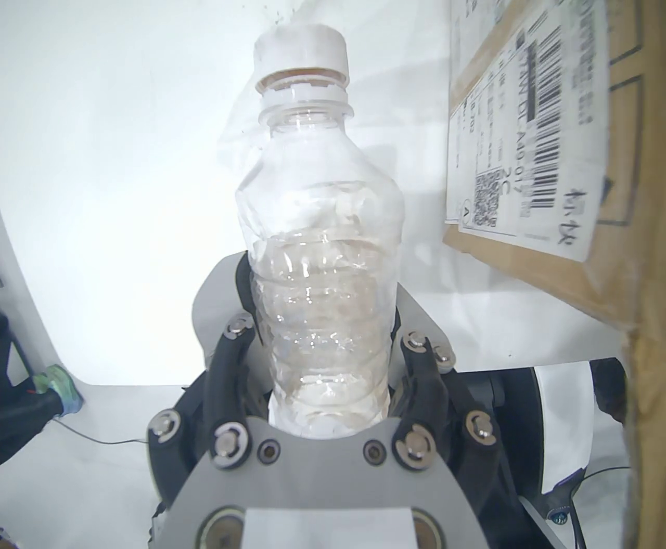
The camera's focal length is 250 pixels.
(1) From this vantage point, how far off is the surface at [160, 147]? Answer in inches. No need to be exact.
Solution: 9 in.
(2) Report the depth value at the surface at [560, 388]. Answer in inches. No need to be exact.
Solution: 19 in.
(3) Give the 3D distance separating the surface at [117, 395] and the surface at [110, 521]. Answer in inches. No need to be exact.
Solution: 48 in.
(4) Check whether the distance from the camera to the surface at [110, 521] is below 26 in. True or false?
Solution: False.
(5) Find the distance between the surface at [53, 284] and the camera. Answer in inches. No need to be exact.
Solution: 11 in.
(6) Tell me which of the surface at [483, 303] and the surface at [97, 336] sits nearer to the lens.
Solution: The surface at [483, 303].
(7) Camera-to-surface at [117, 395] range? Answer in inches. No need to be exact.
Solution: 46 in.
